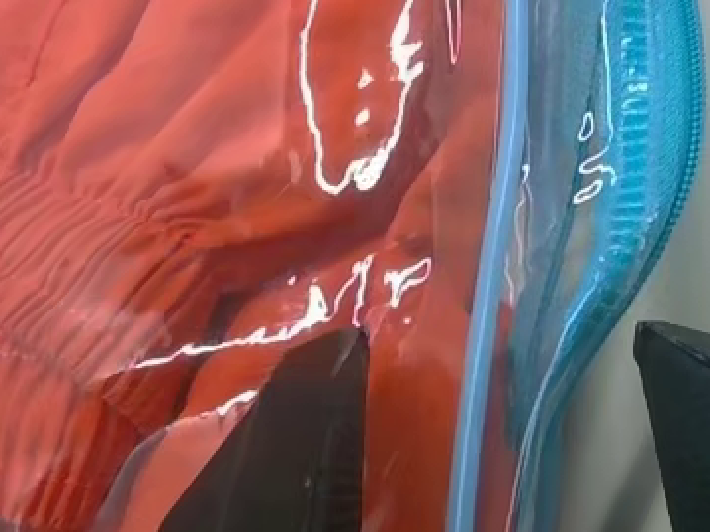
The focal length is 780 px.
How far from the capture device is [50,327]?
0.114 meters

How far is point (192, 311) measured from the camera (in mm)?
114

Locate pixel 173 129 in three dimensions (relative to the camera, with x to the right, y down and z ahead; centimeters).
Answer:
(-2.8, -2.1, 12.2)

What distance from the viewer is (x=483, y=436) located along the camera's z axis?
0.093 m

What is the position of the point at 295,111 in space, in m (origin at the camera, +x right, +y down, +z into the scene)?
(-0.009, -0.023, 0.117)

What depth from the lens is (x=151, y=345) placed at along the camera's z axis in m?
0.112

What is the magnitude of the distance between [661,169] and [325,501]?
64 millimetres

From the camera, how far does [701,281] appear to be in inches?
4.10

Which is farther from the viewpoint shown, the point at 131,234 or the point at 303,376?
the point at 131,234

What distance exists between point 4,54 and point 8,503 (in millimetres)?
79

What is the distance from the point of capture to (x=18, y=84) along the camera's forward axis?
0.458 feet

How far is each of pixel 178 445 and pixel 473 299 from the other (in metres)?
0.046

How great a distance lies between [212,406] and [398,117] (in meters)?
0.049

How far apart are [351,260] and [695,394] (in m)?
0.051

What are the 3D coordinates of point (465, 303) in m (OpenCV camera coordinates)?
(0.015, 0.005, 0.102)

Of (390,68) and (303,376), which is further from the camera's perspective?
(390,68)

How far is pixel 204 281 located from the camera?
11.4 centimetres

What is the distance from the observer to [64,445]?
4.35 inches

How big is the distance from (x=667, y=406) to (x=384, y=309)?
3.9cm

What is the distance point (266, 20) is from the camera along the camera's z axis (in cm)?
12.4
